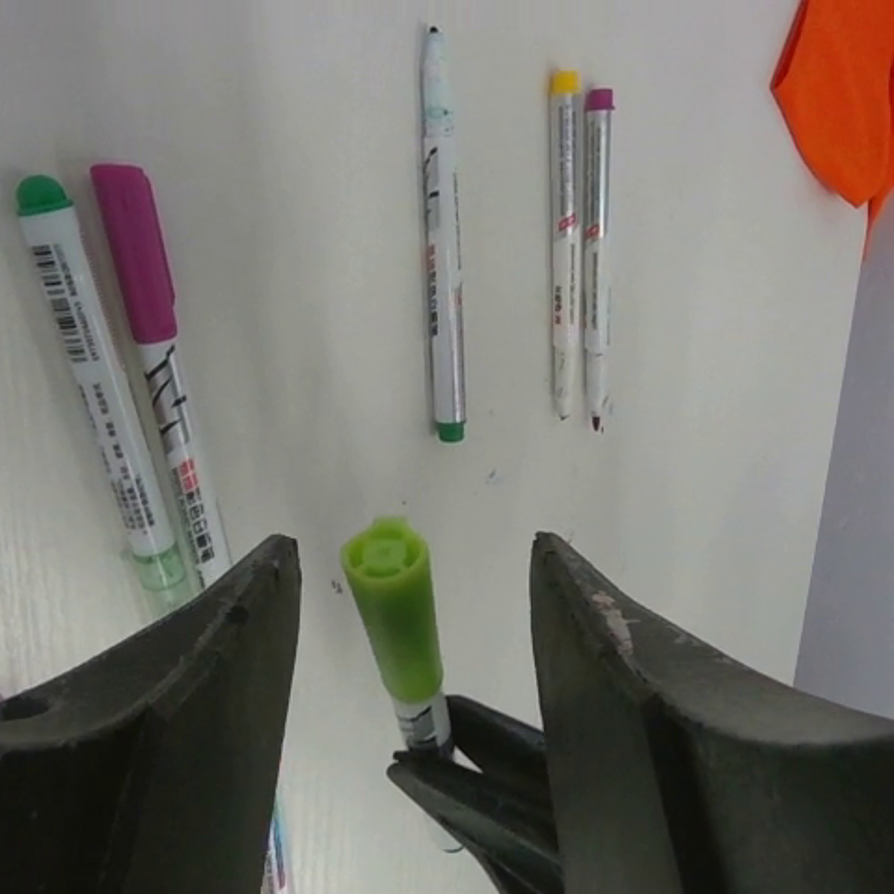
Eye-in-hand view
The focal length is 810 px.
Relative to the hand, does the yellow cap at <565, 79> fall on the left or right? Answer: Right
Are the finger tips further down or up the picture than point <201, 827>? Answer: Up
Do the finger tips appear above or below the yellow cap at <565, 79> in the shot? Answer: Below
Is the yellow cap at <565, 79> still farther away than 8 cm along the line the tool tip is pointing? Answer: Yes
